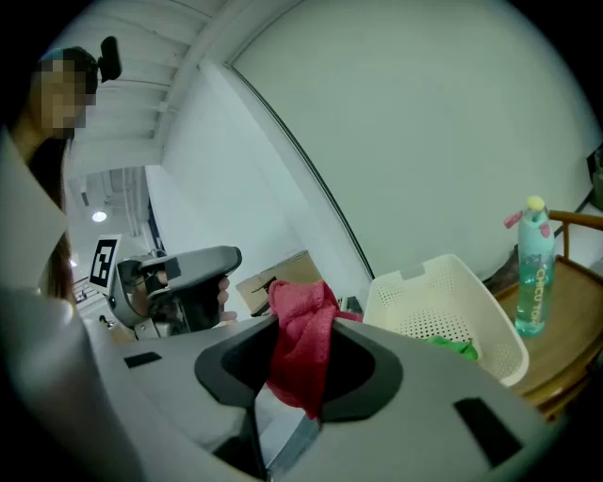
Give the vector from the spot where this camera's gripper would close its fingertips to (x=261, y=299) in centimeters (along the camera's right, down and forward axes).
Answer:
(-21.2, 26.0, 61.9)

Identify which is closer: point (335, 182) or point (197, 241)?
point (335, 182)

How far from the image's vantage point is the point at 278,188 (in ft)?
1.611

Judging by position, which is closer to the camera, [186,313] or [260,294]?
[186,313]

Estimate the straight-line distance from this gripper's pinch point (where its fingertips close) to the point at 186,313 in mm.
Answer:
120

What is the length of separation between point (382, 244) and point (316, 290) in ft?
1.864

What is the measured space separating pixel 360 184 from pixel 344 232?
0.715ft

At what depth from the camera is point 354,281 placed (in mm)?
474

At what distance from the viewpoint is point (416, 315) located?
32.8 cm

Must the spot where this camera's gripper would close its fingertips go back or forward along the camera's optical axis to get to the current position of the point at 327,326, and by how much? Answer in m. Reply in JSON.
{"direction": "back", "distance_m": 0.023}

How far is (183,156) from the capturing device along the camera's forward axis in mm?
873

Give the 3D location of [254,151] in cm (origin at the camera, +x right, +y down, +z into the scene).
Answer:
(-18.7, -36.6, 49.5)

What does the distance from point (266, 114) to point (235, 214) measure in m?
0.543

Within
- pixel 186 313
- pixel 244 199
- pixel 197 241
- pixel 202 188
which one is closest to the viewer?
pixel 186 313

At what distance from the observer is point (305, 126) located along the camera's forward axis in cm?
56.6

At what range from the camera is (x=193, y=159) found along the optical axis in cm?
79.6

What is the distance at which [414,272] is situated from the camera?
353mm

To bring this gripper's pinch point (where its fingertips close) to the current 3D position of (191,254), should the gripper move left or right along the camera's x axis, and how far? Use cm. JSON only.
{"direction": "left", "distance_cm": 10.0}

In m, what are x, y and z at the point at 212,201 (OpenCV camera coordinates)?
(-0.547, -0.249, 0.770)

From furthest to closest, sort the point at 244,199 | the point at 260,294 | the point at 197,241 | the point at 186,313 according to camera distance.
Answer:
the point at 197,241
the point at 260,294
the point at 244,199
the point at 186,313

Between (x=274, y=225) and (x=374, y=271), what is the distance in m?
0.491

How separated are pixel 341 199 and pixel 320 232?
0.236m

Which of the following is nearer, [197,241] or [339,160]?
[339,160]

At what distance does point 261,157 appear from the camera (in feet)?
1.605

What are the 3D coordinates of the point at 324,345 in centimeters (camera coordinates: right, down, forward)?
(1.4, 6.5, 7.7)

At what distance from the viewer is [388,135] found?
1.398 ft

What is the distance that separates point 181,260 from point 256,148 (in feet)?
1.791
